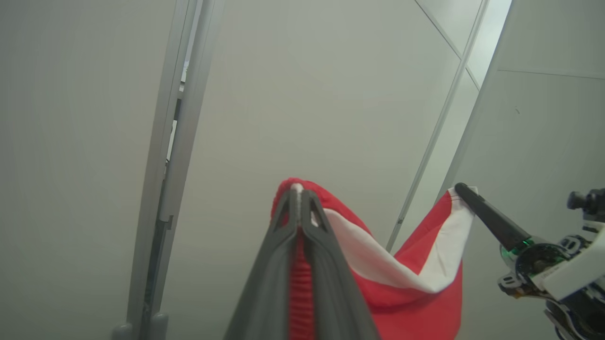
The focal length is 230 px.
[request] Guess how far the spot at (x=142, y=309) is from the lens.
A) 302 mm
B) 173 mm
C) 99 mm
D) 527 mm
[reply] D
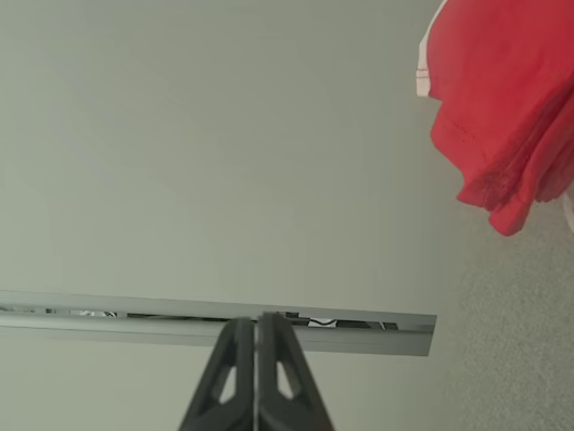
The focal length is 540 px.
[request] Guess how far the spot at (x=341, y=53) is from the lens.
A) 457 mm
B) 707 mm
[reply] B
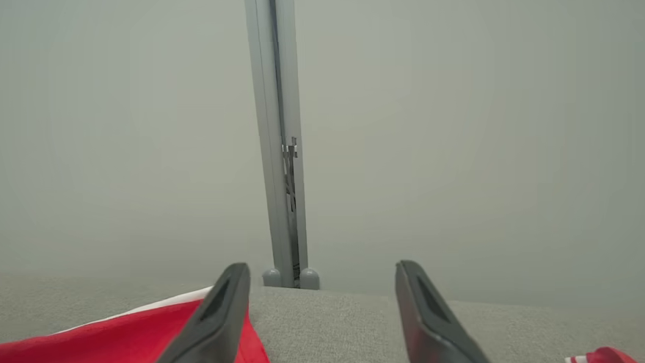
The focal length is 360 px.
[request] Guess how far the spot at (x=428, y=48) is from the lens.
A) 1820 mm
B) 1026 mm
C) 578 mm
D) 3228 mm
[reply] C
